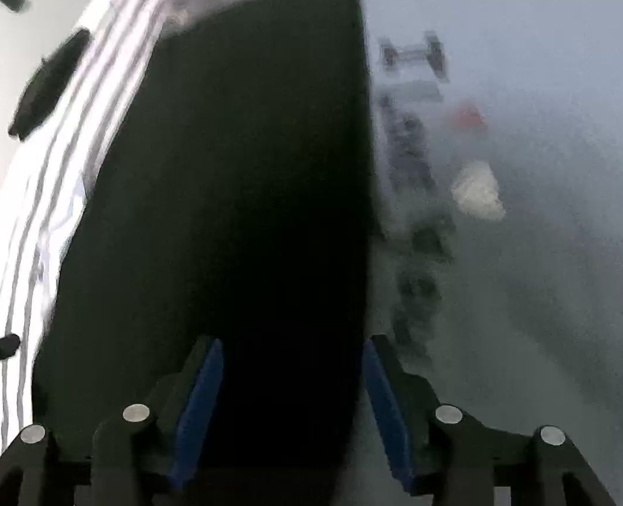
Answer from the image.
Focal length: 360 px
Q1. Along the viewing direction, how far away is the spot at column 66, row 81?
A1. Approximately 0.590 meters

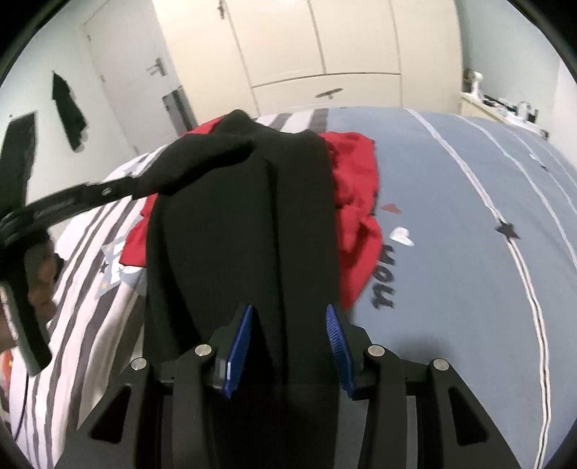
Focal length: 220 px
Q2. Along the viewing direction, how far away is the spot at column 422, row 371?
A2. Approximately 0.062 meters

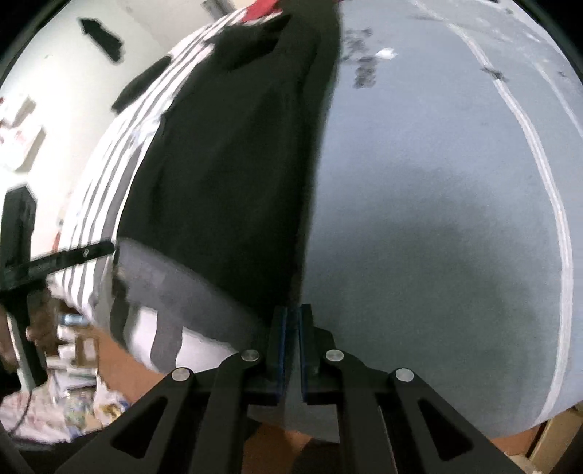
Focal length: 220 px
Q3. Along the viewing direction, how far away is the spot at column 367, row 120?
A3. Approximately 0.157 meters

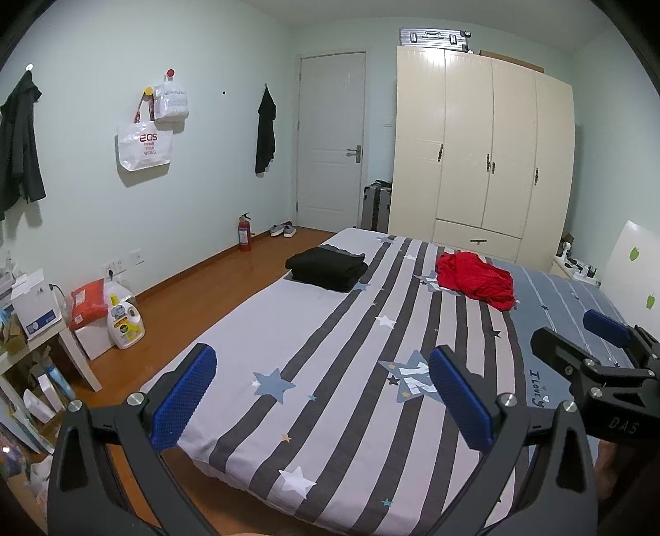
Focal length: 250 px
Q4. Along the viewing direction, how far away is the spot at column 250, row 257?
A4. Approximately 2.240 meters

